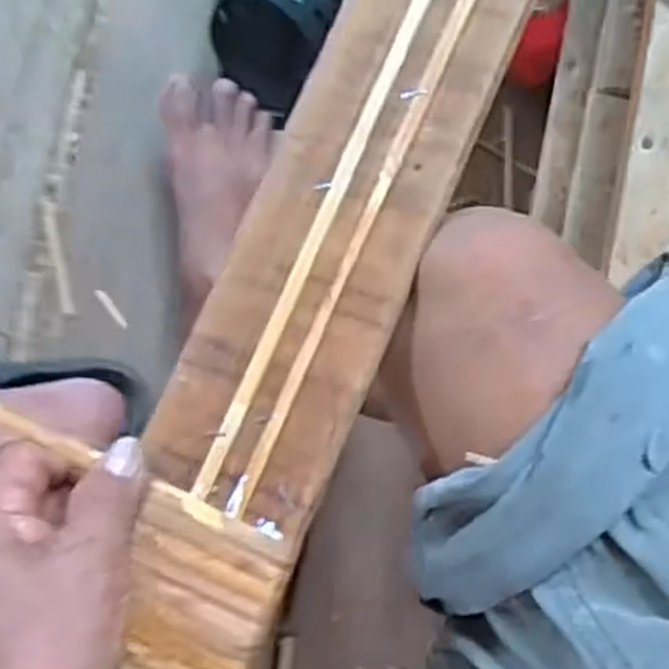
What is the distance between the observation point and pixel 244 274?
39.0 cm

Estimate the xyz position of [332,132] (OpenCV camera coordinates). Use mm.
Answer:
(0, -84, 394)

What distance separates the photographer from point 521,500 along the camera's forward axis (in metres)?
0.327

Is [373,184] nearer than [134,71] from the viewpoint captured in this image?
Yes

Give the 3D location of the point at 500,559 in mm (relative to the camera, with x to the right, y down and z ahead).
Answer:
(62, 83, 344)

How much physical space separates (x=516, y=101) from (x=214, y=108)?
0.249m

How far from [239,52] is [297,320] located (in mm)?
436

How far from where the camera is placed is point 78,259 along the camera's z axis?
823mm

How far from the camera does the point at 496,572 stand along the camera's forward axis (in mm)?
347

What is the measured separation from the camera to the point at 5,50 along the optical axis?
0.867 meters

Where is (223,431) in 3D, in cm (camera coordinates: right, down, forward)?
(-4.3, 3.8, 38.0)

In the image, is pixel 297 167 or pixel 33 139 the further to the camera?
pixel 33 139

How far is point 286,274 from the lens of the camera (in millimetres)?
389

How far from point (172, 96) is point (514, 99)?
0.915 feet

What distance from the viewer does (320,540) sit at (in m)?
0.765

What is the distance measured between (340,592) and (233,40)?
1.461 ft

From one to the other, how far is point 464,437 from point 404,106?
13.9 centimetres

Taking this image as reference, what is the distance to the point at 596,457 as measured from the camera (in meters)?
0.320

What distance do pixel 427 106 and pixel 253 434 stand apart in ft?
0.494

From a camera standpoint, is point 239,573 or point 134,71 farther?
point 134,71

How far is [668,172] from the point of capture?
446mm
